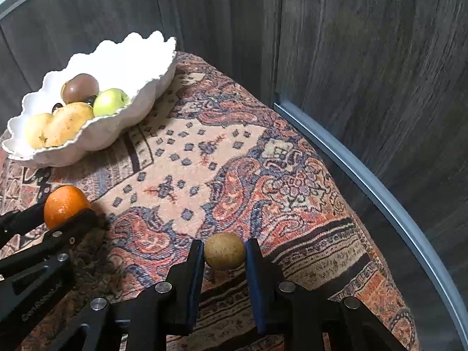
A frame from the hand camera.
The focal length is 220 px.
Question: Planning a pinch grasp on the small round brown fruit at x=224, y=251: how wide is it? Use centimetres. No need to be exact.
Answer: 2 centimetres

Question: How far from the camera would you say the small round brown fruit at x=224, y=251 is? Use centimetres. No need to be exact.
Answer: 11 centimetres

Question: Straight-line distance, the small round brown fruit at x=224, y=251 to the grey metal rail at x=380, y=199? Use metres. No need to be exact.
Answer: 0.25 metres

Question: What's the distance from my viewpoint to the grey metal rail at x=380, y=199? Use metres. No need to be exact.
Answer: 0.24 metres

